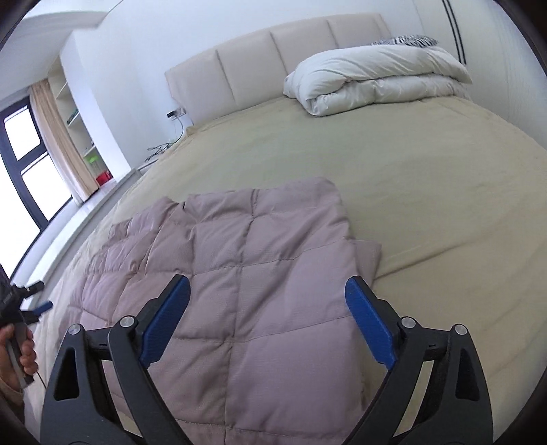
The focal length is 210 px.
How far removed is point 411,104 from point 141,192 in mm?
1056

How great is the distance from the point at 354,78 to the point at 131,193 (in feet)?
3.138

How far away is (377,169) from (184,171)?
0.603 m

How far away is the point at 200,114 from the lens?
1.483 metres

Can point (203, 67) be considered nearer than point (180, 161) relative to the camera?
No

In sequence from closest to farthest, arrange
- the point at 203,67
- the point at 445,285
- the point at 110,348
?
the point at 110,348
the point at 445,285
the point at 203,67

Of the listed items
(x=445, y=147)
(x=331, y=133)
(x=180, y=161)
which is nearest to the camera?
(x=445, y=147)

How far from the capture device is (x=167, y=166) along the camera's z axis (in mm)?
859

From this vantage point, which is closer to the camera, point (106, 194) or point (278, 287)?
point (278, 287)

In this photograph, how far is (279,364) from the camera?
0.404 feet

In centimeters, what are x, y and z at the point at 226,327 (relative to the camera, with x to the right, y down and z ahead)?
(-3.5, 8.6, 16.2)

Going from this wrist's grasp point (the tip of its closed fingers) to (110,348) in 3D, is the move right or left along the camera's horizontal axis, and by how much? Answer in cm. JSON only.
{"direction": "left", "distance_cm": 5.6}

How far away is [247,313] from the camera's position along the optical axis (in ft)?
0.543

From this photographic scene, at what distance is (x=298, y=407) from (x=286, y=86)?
1.368 metres

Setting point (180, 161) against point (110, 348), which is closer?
point (110, 348)

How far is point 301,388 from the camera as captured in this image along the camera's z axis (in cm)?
10.5

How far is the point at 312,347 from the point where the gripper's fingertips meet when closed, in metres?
0.053

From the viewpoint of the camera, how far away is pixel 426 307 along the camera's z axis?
146 millimetres

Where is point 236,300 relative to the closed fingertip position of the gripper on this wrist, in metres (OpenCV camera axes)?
(-0.029, 0.029, 0.047)

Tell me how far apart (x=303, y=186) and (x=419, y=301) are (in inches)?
7.18

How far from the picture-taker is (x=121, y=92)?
1339mm

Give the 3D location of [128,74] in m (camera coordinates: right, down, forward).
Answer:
(-1.292, -1.381, 1.294)

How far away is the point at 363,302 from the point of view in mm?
88

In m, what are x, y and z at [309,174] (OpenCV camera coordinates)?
(0.077, -0.095, 0.392)

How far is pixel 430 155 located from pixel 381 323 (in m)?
0.403

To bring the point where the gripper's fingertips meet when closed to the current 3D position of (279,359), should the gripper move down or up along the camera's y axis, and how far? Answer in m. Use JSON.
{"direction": "down", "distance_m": 0.055}

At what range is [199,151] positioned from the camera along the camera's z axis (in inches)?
33.36
